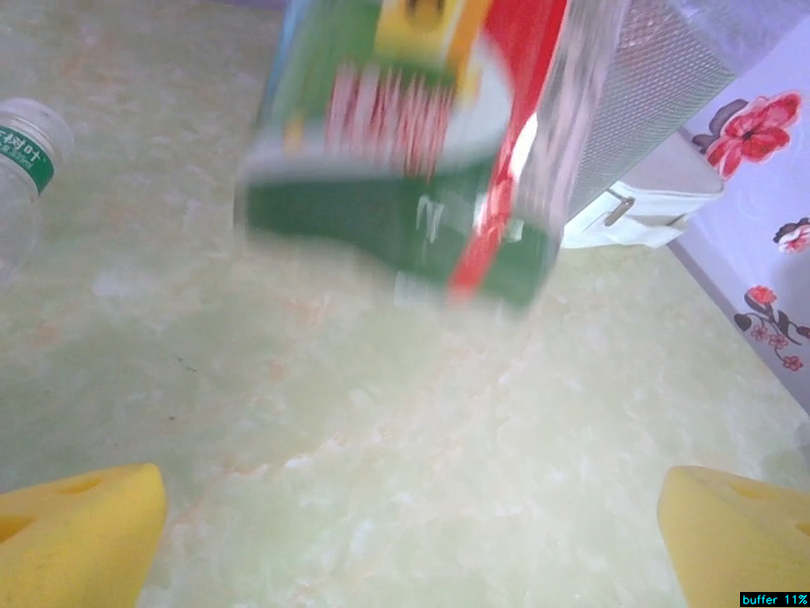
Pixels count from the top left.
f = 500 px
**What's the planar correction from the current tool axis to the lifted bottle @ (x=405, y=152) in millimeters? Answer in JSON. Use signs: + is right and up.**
{"right_mm": -1, "up_mm": 55}

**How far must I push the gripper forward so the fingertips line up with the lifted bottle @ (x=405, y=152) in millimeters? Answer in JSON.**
{"estimate_mm": 12}

